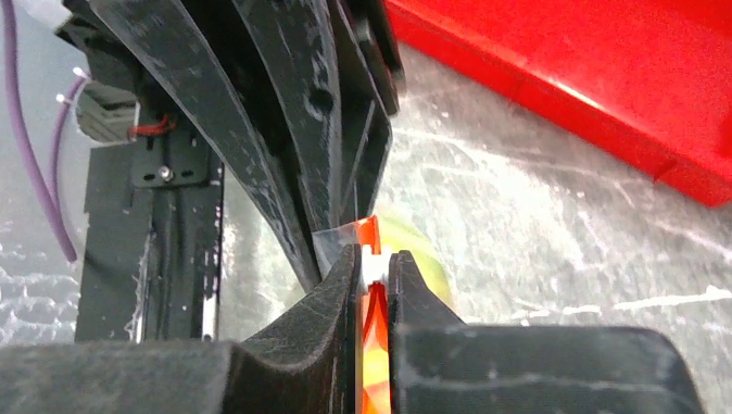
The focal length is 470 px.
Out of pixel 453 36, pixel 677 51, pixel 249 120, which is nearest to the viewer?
pixel 249 120

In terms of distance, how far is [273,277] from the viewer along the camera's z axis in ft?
1.353

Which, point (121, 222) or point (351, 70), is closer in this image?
point (351, 70)

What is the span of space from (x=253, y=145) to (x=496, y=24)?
40.3 centimetres

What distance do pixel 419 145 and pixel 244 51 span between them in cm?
31.5

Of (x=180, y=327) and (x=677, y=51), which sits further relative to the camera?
(x=677, y=51)

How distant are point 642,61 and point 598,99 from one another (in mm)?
142

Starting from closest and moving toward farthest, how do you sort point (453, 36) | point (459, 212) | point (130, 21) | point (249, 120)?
point (130, 21)
point (249, 120)
point (453, 36)
point (459, 212)

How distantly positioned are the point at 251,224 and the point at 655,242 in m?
0.356

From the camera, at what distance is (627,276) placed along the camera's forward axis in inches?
15.11

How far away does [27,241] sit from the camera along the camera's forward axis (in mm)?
440

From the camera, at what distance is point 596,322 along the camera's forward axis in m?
0.375

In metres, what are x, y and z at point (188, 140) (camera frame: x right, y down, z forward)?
(-0.165, -0.062, 0.451)

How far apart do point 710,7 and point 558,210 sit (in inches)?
11.12

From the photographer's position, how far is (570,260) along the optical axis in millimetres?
392

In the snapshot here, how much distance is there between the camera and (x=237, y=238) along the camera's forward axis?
42.7 centimetres

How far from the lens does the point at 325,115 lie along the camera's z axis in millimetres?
139

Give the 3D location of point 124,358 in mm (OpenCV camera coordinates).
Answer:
(-17, 11, 35)

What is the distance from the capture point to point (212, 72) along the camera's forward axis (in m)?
0.130

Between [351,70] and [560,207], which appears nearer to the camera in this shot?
[351,70]

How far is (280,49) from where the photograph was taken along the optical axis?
12.5 centimetres

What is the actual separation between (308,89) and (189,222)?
0.335 meters

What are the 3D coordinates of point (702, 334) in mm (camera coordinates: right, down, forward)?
(274, 104, 363)
